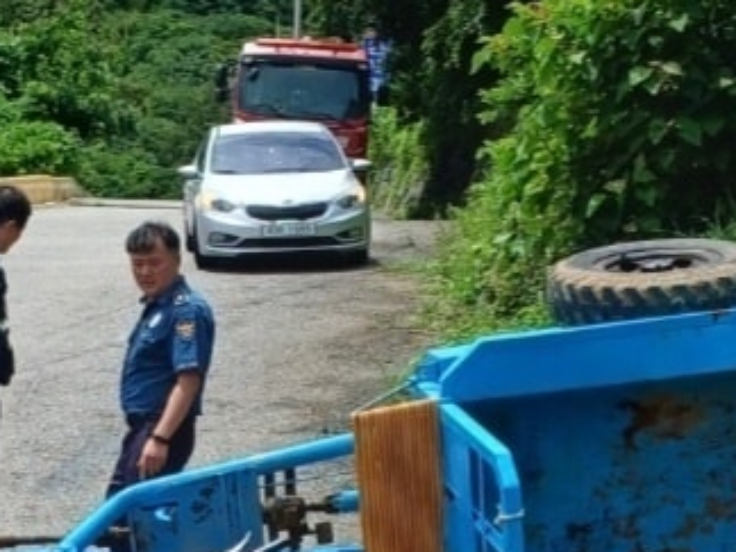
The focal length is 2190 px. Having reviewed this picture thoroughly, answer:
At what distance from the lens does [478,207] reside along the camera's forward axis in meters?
17.4

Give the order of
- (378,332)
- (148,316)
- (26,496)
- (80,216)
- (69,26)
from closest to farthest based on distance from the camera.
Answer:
(148,316)
(26,496)
(378,332)
(80,216)
(69,26)

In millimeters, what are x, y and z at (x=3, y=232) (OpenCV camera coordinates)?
(-1347, -161, 8044)

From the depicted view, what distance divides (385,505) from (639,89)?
6058 mm

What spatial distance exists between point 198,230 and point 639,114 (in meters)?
8.74

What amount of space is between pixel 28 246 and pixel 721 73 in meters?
12.5

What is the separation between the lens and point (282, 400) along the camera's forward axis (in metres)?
13.1

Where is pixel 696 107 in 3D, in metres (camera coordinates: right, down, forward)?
(1.81, -0.92, 12.28)

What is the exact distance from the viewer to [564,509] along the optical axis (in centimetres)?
701

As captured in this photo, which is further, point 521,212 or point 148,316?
point 521,212

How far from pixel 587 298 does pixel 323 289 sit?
1122cm

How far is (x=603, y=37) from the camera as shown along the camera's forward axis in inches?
490

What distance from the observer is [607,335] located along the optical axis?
6.79 m

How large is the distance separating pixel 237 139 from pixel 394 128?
1635cm

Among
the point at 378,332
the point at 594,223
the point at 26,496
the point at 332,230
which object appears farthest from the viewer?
the point at 332,230

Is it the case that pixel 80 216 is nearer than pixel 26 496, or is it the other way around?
pixel 26 496

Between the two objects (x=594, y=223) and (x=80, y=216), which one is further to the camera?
(x=80, y=216)

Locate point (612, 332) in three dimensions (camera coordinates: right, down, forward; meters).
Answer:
(0.75, 0.18, 6.80)

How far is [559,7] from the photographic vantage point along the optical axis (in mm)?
12843

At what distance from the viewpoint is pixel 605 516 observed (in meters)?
7.05

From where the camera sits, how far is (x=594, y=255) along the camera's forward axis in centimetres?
851

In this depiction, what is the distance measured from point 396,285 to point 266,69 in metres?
12.6

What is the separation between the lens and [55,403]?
13.0 metres
